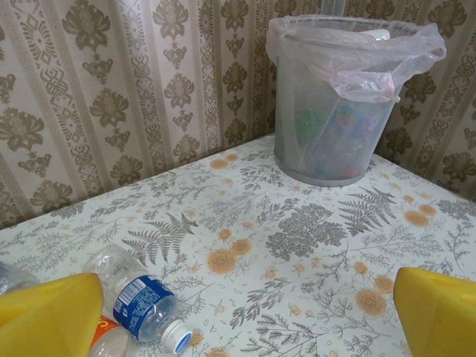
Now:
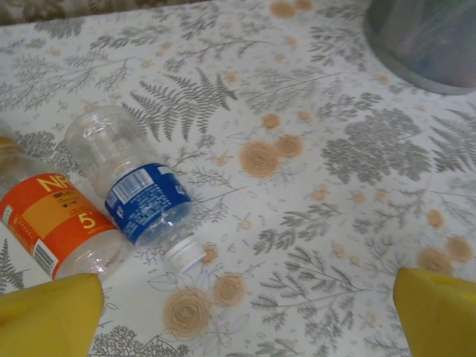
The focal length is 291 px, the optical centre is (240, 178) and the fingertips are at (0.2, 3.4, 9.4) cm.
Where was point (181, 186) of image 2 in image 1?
[166, 287]
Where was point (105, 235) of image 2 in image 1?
[116, 330]
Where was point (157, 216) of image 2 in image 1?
[151, 307]
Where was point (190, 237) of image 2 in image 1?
[179, 320]
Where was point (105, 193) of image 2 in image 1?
[113, 304]
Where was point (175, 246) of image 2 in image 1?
[167, 328]
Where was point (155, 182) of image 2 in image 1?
[147, 285]
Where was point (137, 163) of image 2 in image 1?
[133, 277]
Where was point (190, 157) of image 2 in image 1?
[171, 272]
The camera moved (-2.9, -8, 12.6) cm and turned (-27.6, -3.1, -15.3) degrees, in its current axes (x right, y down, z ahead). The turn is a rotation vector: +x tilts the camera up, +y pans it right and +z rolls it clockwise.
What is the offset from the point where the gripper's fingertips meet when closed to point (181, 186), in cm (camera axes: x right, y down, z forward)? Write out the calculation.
Match in image 1: (166, 287)
Lens distortion: small
Without the rotation = (166, 287) rotated by (27.6, 3.1, 15.3) degrees = (179, 123)
Shift in y = 123 - 186 = -63 px
Pixels from centre = 123 - 178 = -55 px
Depth = (focal length * move down - pixels from centre * move ahead) / shift = (291 * (-8) - (-55) * 12.6) / (-63) = (-2328 - (-693)) / (-63) = -1635 / (-63) = 26.0 cm
Right of the camera = (x - centre x) * depth / focal length = (181 - 240) * 26.0 / 291 = -5.3 cm
Down from the camera = (y - centre y) * depth / focal length = (186 - 178) * 26.0 / 291 = 0.7 cm
Offset = (right, down, depth) - fingertips = (-5.3, 0.7, 26.0) - (0.2, 3.4, 9.4) = (-5.5, -2.7, 16.6) cm
Between the fingers? no
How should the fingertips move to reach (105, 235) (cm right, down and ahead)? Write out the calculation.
Match in image 1: (116, 330)
Lens distortion: small
Without the rotation = (116, 330) rotated by (27.6, 3.1, 15.3) degrees = (131, 147)
Shift in y = 147 - 235 = -88 px
Pixels from centre = 147 - 178 = -31 px
Depth = (focal length * move down - pixels from centre * move ahead) / shift = (291 * (-8) - (-31) * 12.6) / (-88) = (-2328 - (-390.6)) / (-88) = -1937.4 / (-88) = 22.0 cm
Right of the camera = (x - centre x) * depth / focal length = (105 - 240) * 22.0 / 291 = -10.2 cm
Down from the camera = (y - centre y) * depth / focal length = (235 - 178) * 22.0 / 291 = 4.3 cm
Offset = (right, down, depth) - fingertips = (-10.2, 4.3, 22.0) - (0.2, 3.4, 9.4) = (-10.4, 0.9, 12.6) cm
Between the fingers? no
